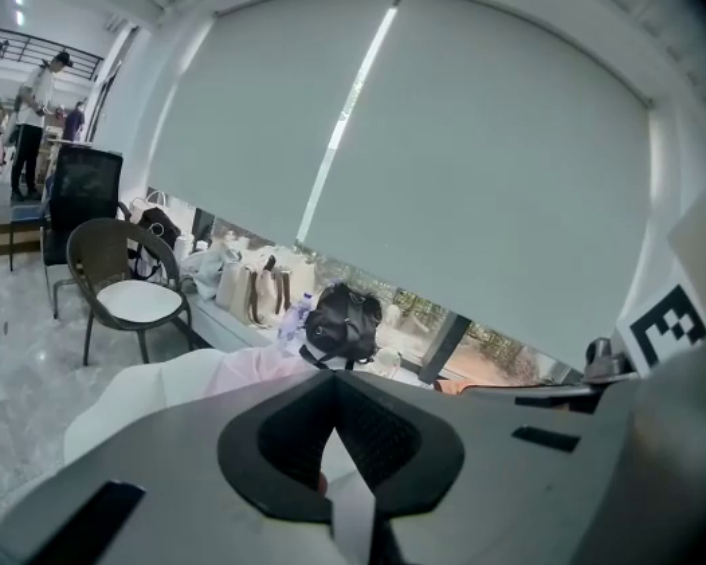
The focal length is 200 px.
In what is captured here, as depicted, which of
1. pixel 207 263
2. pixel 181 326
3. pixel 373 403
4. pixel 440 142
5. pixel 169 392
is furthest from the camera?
pixel 181 326

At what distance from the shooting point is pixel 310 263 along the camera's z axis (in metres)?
1.26

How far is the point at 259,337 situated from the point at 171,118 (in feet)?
6.15

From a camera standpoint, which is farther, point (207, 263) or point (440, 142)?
point (207, 263)

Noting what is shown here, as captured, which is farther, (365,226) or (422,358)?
(422,358)

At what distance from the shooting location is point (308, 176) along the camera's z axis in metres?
0.83

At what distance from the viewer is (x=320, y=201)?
84.4 centimetres

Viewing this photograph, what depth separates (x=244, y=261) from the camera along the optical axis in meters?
0.84

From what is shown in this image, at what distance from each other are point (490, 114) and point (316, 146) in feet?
2.56

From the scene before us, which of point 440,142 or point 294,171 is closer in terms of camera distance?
point 440,142

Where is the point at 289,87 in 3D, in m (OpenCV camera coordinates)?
(-0.301, -1.011, 0.755)

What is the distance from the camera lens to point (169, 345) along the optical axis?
87.2 centimetres

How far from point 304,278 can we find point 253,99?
1.11 metres

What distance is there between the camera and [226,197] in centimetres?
94.4

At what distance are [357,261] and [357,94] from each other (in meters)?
0.77

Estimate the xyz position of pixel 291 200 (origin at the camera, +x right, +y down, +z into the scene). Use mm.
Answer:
(-279, -384, 869)

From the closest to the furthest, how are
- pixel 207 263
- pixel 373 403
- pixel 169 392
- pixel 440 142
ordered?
pixel 373 403 → pixel 169 392 → pixel 440 142 → pixel 207 263

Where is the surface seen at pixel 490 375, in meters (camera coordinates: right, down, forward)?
(0.849, 0.565, 1.079)

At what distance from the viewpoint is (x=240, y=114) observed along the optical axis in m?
0.83

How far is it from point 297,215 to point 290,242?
0.13 metres

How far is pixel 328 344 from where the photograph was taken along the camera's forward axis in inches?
32.92

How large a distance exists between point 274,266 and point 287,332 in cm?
33.4

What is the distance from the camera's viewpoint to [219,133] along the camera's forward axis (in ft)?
2.89
